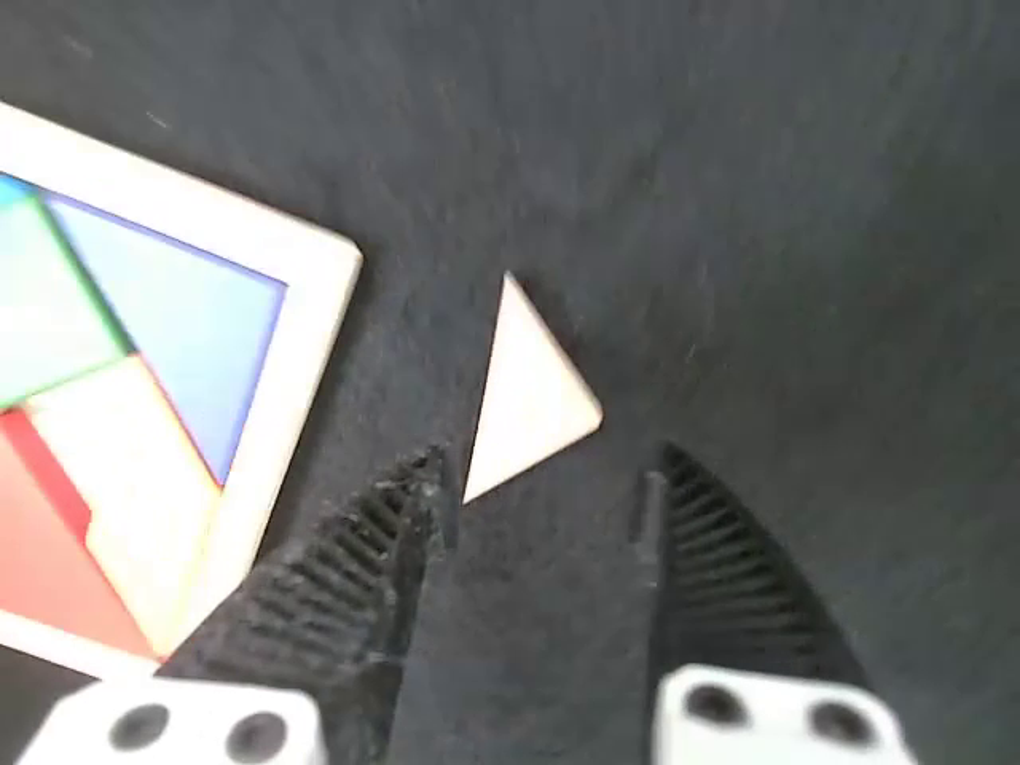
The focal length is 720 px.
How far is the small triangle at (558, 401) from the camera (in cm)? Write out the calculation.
Real span ~ 2.6 cm
Edge pixels: (484, 388), (600, 409)
Span in pixels = sqrt((600 - 484)**2 + (409 - 388)**2) = 118 px
Distance from the camera = focal length * real span / span in pixels = 720 * 2.6 / 118 = 15.9 cm
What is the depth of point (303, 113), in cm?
13.9
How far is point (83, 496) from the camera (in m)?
0.16
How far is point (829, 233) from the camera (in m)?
0.15
